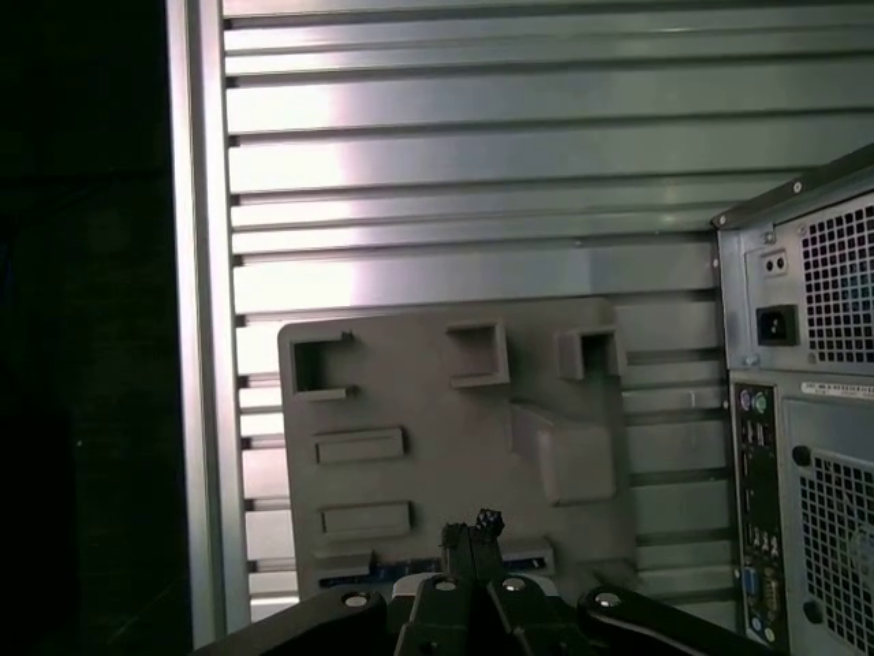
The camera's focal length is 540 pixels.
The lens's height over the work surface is 0.353 m.
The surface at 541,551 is 0.029 m above the work surface.
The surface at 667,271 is 0.000 m above the work surface.
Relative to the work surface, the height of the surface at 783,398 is 0.062 m.
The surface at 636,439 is 0.000 m above the work surface.
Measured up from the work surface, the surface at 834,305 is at 0.085 m.
